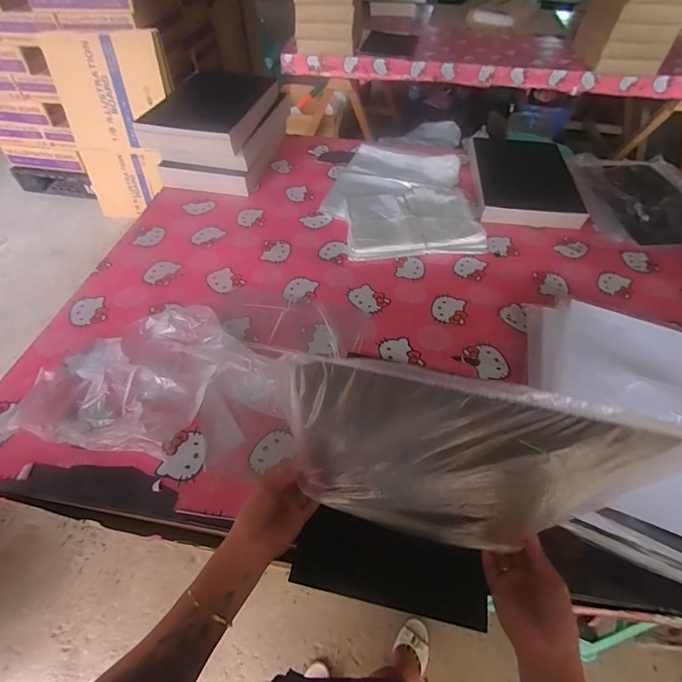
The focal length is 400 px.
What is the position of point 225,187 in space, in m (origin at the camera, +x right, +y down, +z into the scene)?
(-0.332, -0.442, 1.137)

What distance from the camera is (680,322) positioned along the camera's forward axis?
2.779ft

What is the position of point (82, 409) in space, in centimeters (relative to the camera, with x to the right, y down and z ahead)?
(-43.7, 11.6, 66.8)

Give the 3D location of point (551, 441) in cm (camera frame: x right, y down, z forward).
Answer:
(14.5, 6.9, 27.3)

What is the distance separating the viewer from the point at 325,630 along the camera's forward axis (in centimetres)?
124.4

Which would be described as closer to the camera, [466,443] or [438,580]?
[466,443]

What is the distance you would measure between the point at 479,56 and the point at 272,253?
1.942 metres

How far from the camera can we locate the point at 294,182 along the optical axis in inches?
47.04

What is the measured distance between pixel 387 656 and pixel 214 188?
1.488 metres

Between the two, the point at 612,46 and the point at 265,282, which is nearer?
the point at 265,282

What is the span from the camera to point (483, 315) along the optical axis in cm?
84.8

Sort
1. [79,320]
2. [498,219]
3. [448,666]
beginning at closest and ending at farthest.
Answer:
[79,320] → [498,219] → [448,666]

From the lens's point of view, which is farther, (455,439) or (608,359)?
(608,359)

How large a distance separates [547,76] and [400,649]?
2.572m

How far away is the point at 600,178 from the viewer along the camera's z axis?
118.1 centimetres

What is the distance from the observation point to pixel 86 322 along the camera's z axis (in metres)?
0.818

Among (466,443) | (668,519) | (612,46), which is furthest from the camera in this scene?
(612,46)

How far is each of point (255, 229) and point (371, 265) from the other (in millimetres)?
336

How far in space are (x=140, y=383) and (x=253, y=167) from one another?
803 mm

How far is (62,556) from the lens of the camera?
4.455ft

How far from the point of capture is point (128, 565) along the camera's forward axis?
1356mm

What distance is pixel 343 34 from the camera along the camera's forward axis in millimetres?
1964

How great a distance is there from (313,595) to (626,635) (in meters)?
0.920
